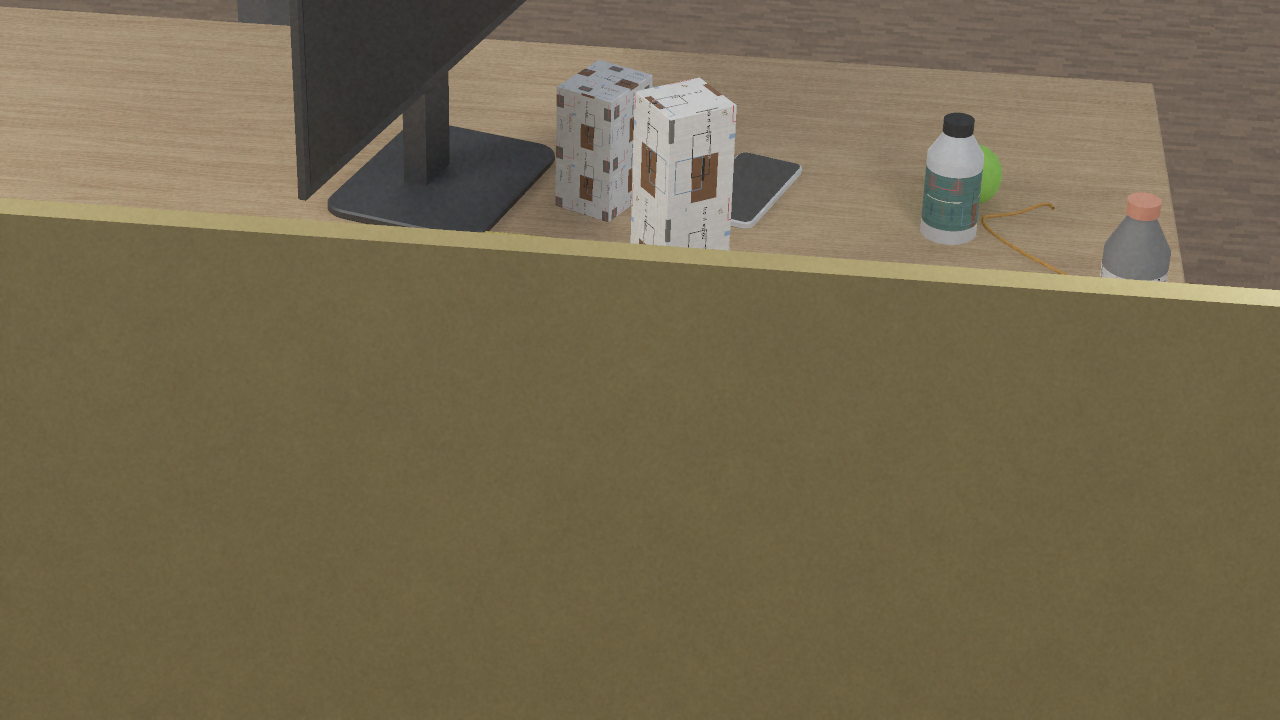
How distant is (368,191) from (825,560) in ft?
3.466

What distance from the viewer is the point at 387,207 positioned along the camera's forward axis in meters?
2.555

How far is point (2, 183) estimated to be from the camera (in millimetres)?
2598

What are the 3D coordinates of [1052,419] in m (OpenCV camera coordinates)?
(0.252, 0.036, 1.577)

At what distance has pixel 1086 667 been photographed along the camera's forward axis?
1670 mm

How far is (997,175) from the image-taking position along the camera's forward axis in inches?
101.85

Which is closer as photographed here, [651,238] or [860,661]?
[860,661]

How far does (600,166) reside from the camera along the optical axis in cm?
253.5

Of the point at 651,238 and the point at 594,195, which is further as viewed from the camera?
the point at 594,195

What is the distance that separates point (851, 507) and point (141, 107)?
1.362 metres

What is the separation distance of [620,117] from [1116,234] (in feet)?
1.675

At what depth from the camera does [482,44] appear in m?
2.919

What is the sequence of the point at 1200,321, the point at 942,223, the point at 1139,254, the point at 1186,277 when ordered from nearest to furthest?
the point at 1200,321, the point at 1139,254, the point at 942,223, the point at 1186,277

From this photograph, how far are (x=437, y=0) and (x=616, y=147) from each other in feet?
0.736

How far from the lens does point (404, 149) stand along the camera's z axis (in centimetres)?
258.6

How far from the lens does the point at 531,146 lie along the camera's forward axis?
2680 mm

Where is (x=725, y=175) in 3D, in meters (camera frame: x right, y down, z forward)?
(0.077, -0.167, 2.334)
